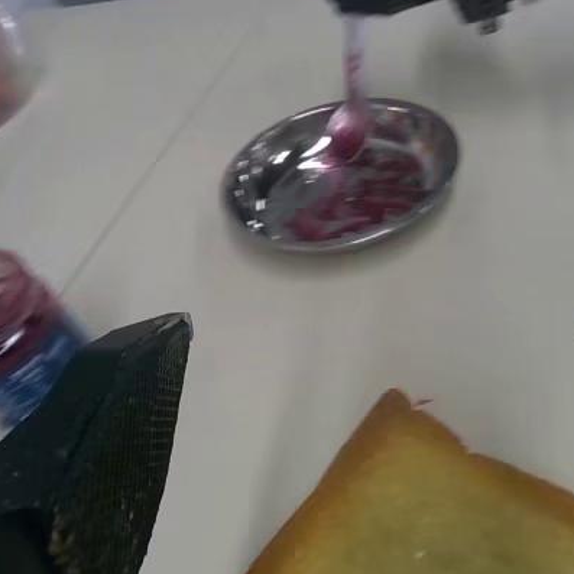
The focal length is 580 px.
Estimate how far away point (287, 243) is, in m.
0.303
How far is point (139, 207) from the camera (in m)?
0.388
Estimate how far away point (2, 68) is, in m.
0.525
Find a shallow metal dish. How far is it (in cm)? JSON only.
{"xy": [281, 175], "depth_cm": 35.5}
